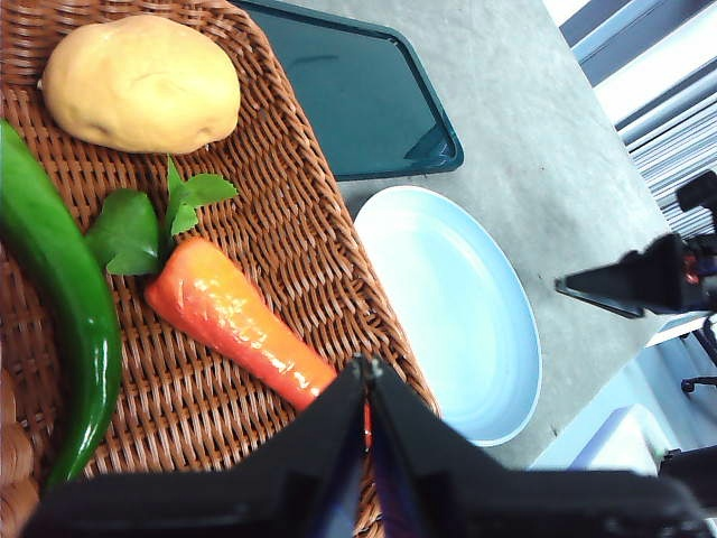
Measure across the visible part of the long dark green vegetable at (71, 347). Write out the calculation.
Real size ≈ 12.1 cm
Edges: (39, 163), (91, 457)
Size in pixels = √((91 − 39)² + (457 − 163)²) = 299 px
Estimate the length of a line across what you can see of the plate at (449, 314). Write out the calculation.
Real size ≈ 20.2 cm
Edges: (406, 186), (519, 433)
Size in pixels = √((519 − 406)² + (433 − 186)²) = 272 px
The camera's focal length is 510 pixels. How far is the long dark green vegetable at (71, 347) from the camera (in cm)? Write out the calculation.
Distance = focal length × real size / size in pixels = 510 × 12.1 / 299 = 20.6 cm
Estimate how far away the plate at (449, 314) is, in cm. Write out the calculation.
Distance = focal length × real size / size in pixels = 510 × 20.2 / 272 = 37.9 cm
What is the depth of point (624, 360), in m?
0.559
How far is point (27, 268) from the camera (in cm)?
20.8
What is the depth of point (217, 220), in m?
0.292
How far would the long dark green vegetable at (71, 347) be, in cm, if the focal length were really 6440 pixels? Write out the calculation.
Distance = focal length × real size / size in pixels = 6440 × 12.1 / 299 = 260.6 cm
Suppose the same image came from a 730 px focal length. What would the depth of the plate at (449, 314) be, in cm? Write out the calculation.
Distance = focal length × real size / size in pixels = 730 × 20.2 / 272 = 54.2 cm
